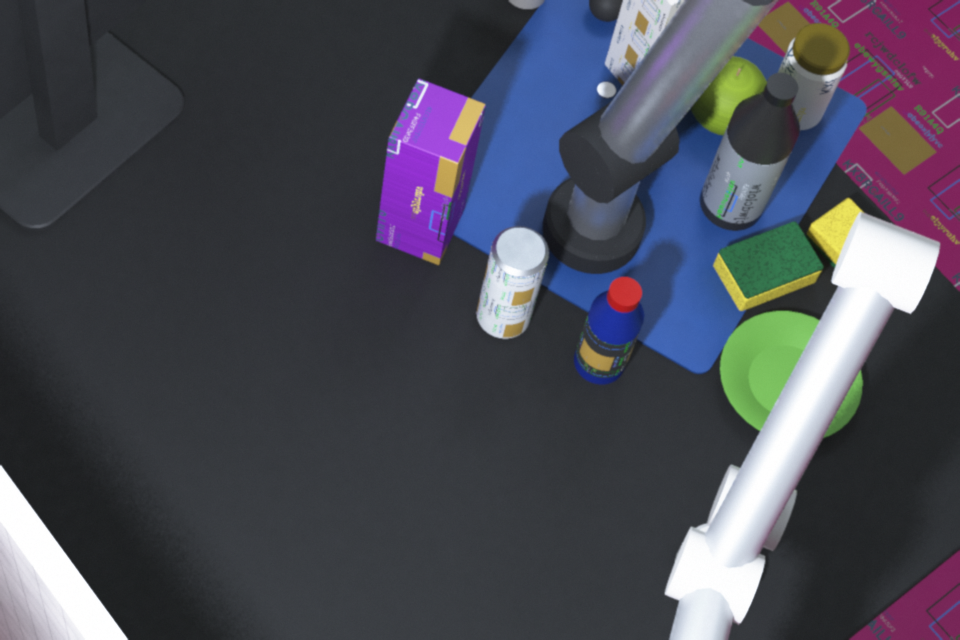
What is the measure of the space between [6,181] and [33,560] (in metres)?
0.750

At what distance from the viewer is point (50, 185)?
1897 mm

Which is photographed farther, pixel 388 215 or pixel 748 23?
pixel 388 215

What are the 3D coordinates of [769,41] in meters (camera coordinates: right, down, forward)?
(0.468, -0.450, 3.135)

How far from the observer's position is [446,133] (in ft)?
5.771

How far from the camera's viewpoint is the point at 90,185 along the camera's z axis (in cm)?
190.2

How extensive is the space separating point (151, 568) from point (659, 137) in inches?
23.44

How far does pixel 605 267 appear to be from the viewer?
1.913 meters

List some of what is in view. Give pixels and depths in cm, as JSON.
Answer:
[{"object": "coin", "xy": [606, 90], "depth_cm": 202.9}]

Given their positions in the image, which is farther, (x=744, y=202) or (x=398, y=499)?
(x=744, y=202)

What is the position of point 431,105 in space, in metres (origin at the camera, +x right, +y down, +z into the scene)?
(-0.044, -0.196, 1.771)

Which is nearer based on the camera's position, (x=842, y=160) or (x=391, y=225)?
(x=391, y=225)

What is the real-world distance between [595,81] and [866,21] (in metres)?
1.273

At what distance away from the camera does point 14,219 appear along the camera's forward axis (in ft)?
6.158

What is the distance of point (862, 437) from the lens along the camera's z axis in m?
1.879

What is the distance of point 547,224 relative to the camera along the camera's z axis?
1913 millimetres

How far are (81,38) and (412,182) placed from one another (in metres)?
0.337

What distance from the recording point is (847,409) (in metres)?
1.874
